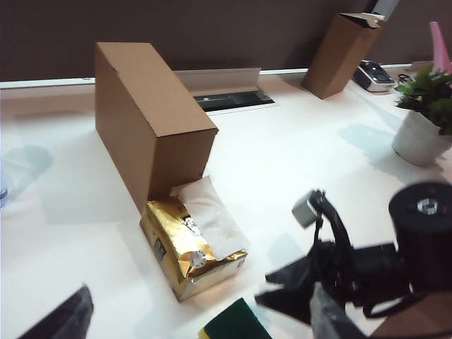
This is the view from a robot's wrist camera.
Q1. Determine the left-right offset of the tissue pack seen at (184,254) from the fingertips. No need to be exact.
A1. About 5cm left.

Q2. Can you confirm the jaws are lined up with the box seen at (157,134) to within 5cm?
A2. no

Q3. how much the gripper must go left-right, up-down and front-back for touching the sponge? No need to be exact.
A3. Shift 1cm right, 28cm down and 20cm forward.

Q4. Would the hand remain short of the box seen at (157,134) following a 60cm forward move along its axis?
A4. no

